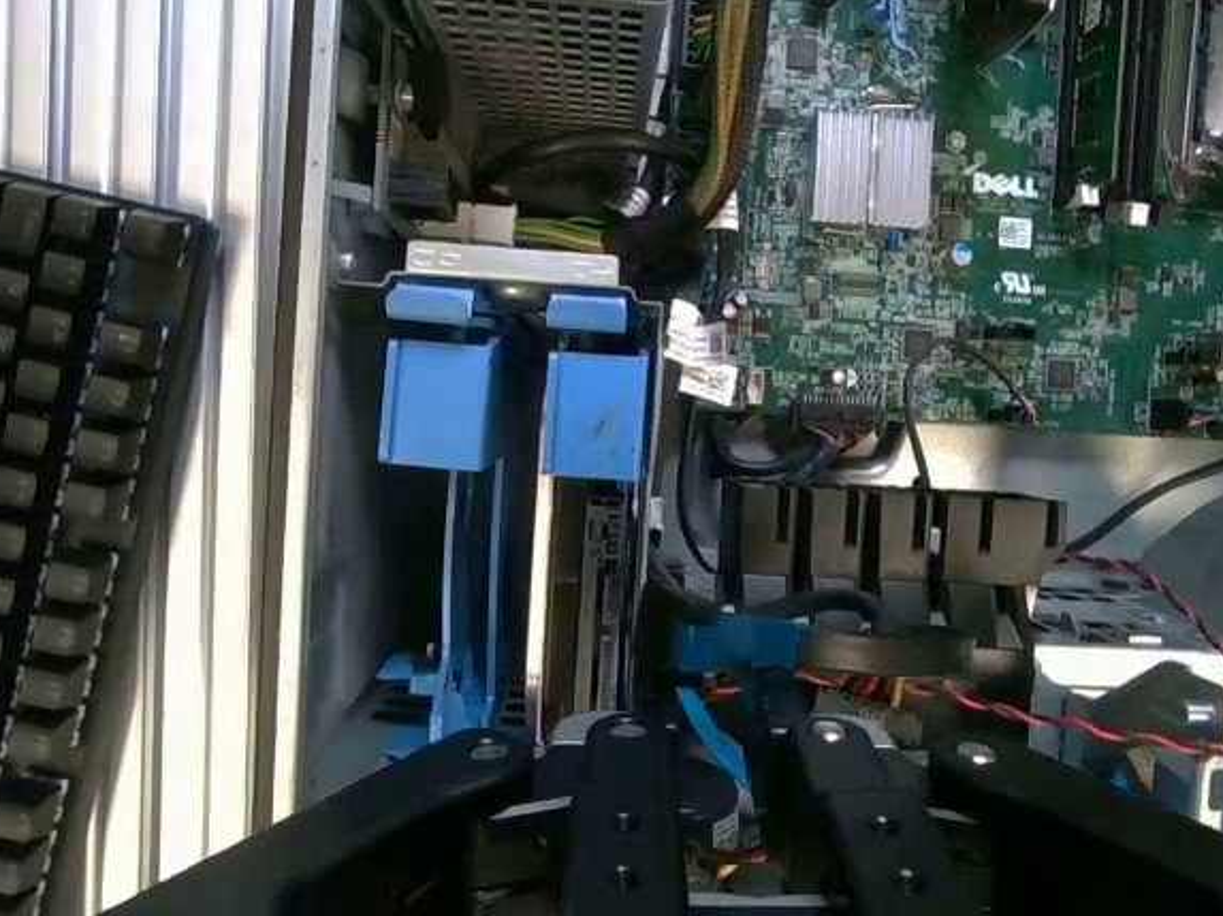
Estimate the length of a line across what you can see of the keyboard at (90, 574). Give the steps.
Actual span ≈ 23.1 cm
Edges: (90, 195), (90, 806)
Span in the image = 806 - 195 = 611 px
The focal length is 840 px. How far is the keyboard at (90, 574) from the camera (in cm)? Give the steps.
Depth = focal length × actual span / span in the image = 840 × 23.1 / 611 = 31.8 cm
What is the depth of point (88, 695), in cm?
31.1
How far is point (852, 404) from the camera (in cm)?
31.9
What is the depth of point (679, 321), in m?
0.258
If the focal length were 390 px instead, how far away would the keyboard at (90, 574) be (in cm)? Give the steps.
Depth = focal length × actual span / span in the image = 390 × 23.1 / 611 = 14.7 cm
